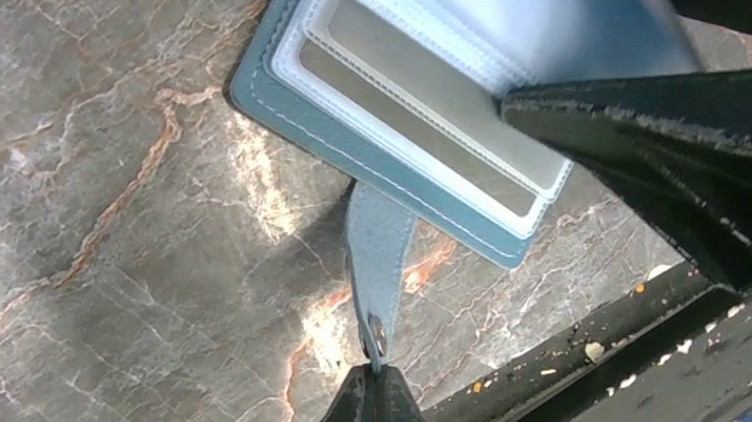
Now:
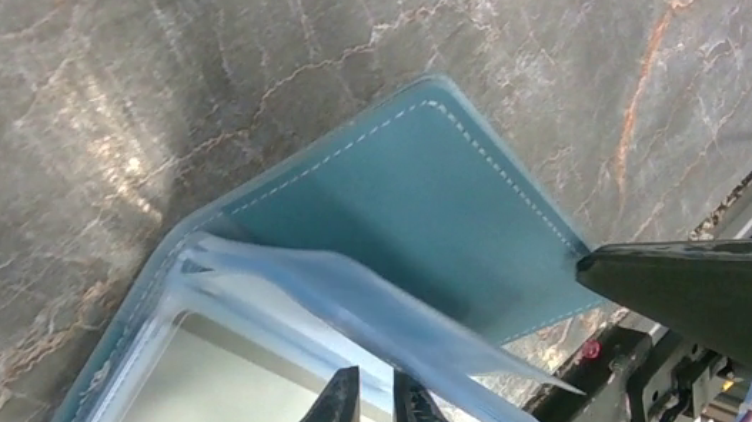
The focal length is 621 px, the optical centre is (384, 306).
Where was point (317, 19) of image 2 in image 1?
out of view
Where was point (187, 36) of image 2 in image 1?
out of view
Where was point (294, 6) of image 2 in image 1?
out of view
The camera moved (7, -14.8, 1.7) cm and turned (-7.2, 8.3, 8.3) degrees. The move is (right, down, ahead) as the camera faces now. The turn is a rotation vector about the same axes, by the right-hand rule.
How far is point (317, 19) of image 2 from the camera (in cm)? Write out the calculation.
Match in image 1: out of view, so can't triangulate
Estimated depth ≈ 15.8 cm
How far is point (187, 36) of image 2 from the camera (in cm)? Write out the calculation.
Match in image 1: out of view, so can't triangulate
Estimated depth ≈ 14.0 cm
